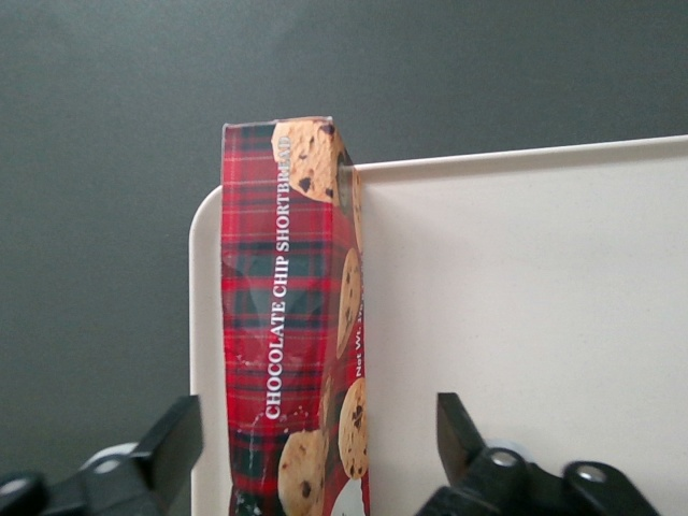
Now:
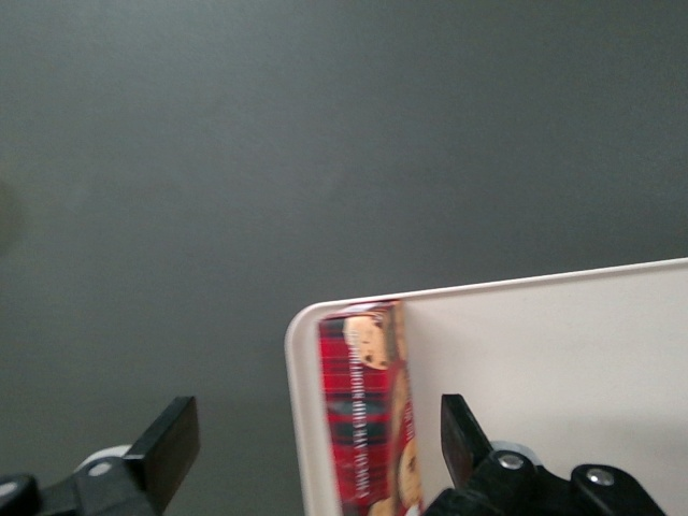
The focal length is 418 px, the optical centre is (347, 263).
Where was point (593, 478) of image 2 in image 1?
on the gripper
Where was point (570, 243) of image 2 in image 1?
[592, 113]
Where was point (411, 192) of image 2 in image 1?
[381, 40]
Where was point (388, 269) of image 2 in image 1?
[342, 139]
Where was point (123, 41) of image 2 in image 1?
out of view
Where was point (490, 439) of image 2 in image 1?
[473, 381]
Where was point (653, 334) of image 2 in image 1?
out of view
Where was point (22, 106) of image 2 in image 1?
out of view
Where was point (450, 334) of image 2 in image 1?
[424, 230]
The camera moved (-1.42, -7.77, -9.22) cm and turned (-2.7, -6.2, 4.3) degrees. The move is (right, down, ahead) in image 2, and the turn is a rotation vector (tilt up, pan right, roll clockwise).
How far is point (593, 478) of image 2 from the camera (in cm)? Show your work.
Match in image 1: it moves with the camera, so can't triangulate
Depth by eye ~ 9.3 cm
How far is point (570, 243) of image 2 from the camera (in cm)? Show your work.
Match in image 1: (592, 113)
Lens distortion: small
With the camera's turn undone = (592, 113) rotated by (2.7, 6.2, -4.3) degrees = (649, 57)
Parallax in y = 57 - 243 = -186 px
Pixels from centre = 57 - 263 = -206 px
Depth = (focal length * move down - pixels from centre * move ahead) / parallax = (418 * (-7.77) - (-206) * (-9.22)) / (-186) = (-3247.86 - 1899.32) / (-186) = -5147.18 / (-186) = 27.7 cm
